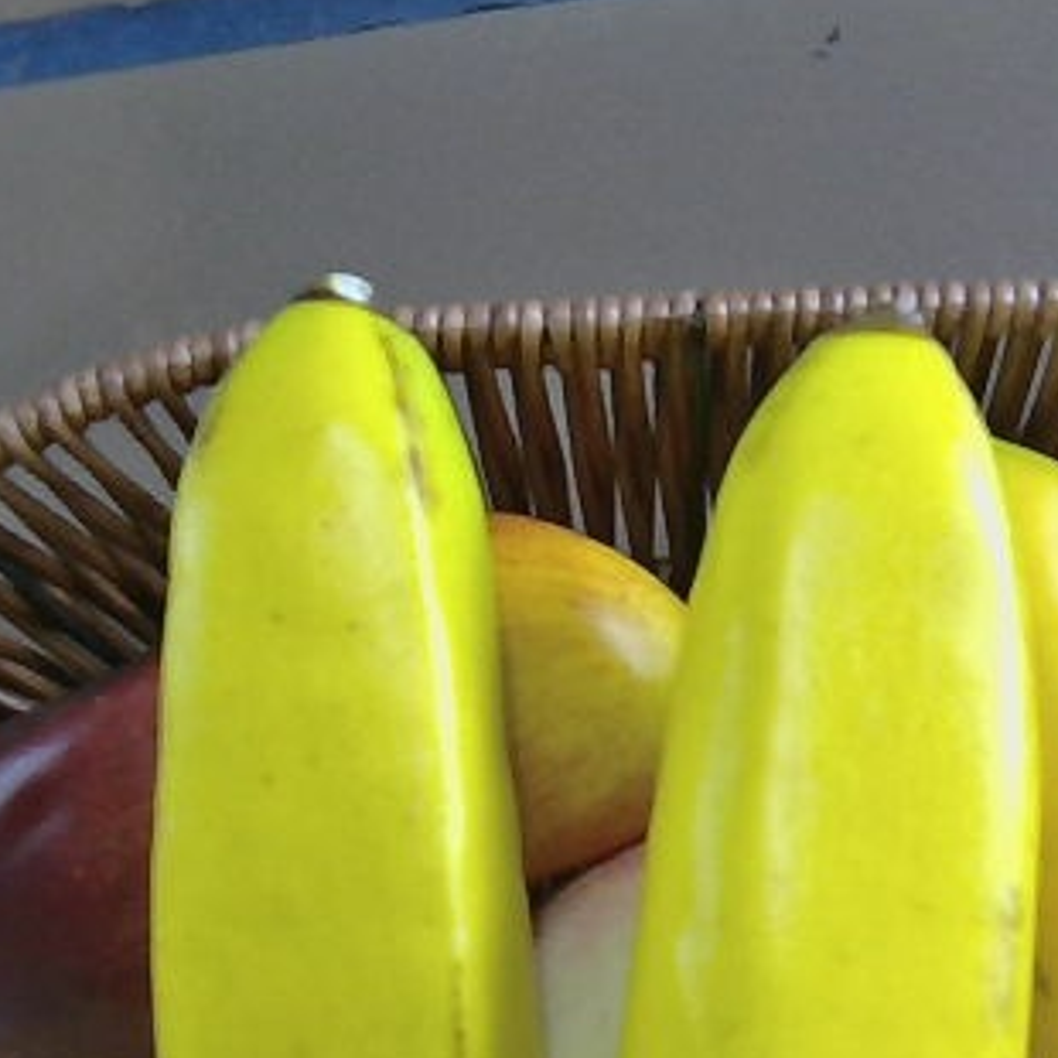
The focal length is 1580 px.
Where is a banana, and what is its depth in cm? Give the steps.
Position in the image: (831, 988)
Endpoints: (636, 941), (1027, 972)
Size in pixels = √((1027 - 636)² + (972 - 941)²) = 392 px
Physical size ≈ 3.8 cm
Depth = focal length × physical size / size in pixels = 1580 × 3.8 / 392 = 15.3 cm
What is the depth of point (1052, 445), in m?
0.224
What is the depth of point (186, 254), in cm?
25.5
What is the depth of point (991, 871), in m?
0.152
